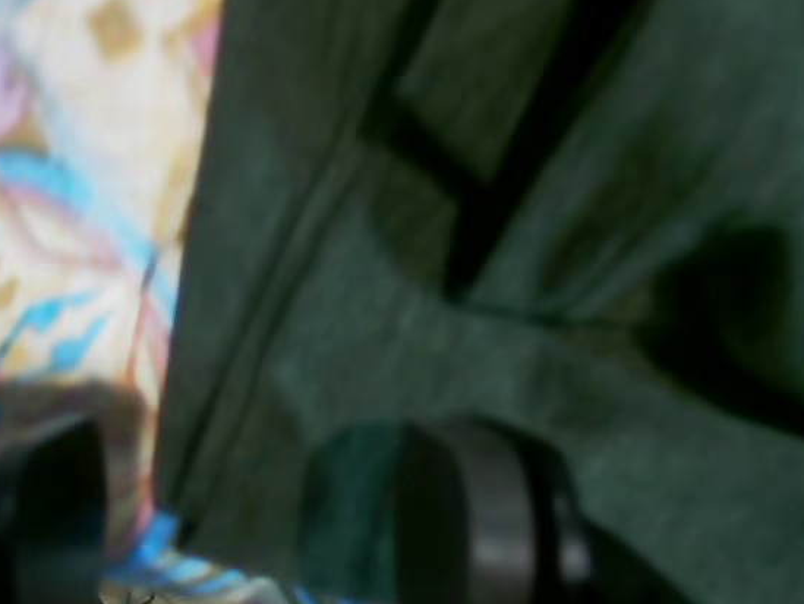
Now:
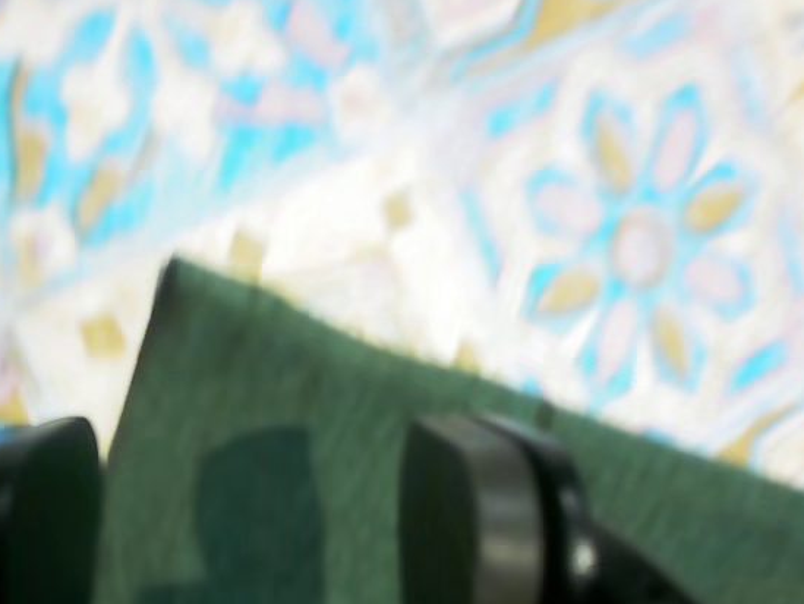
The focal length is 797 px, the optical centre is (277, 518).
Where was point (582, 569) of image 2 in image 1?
on the gripper
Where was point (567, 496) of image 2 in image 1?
on the gripper
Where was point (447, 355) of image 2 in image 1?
out of view
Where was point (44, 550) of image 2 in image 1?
on the gripper
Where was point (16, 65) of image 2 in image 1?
out of view
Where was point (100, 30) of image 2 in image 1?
out of view
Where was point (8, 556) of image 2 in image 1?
on the gripper
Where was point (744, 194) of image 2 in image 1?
out of view
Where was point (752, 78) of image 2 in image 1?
out of view
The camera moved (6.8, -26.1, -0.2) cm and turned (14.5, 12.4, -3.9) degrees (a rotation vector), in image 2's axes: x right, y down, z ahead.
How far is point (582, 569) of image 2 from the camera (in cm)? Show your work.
Match in image 1: it moves with the camera, so can't triangulate
Estimated depth ≈ 8.1 cm
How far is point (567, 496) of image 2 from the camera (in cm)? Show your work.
Match in image 1: it moves with the camera, so can't triangulate
Estimated depth ≈ 8.4 cm
